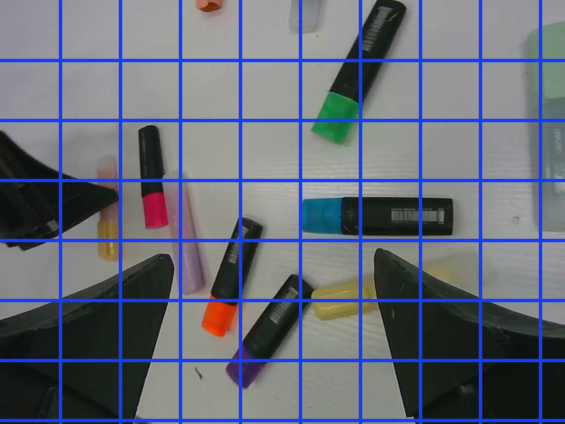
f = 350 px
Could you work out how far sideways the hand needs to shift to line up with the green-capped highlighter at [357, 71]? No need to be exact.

6 cm right

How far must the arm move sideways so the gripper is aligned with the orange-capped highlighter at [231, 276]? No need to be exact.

4 cm left

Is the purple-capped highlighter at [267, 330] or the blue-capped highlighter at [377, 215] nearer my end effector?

the blue-capped highlighter

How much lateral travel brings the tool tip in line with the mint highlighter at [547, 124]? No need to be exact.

15 cm right

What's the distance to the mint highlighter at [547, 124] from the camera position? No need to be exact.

about 19 cm

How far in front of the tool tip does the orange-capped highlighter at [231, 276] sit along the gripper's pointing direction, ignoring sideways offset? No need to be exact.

about 7 cm

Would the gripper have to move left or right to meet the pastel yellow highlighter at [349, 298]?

right

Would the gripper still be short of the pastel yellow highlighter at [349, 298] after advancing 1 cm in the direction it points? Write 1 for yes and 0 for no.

1

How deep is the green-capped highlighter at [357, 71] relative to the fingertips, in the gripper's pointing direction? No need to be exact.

about 15 cm

